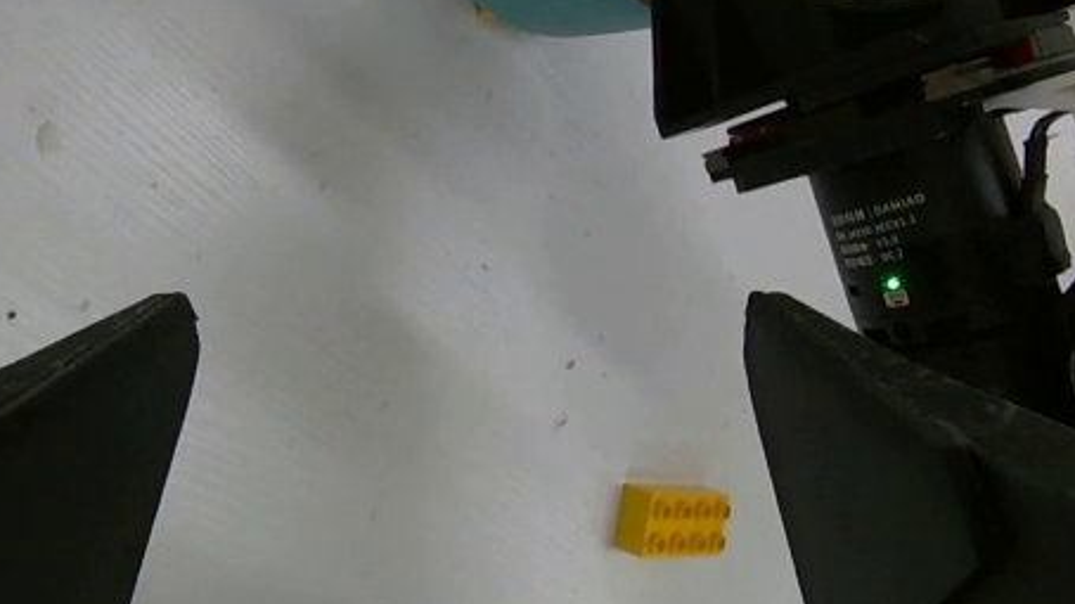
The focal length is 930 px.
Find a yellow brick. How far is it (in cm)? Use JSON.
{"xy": [664, 519], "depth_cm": 44.8}
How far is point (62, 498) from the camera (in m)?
0.11
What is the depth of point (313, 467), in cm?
34.9
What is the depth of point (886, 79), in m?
0.24
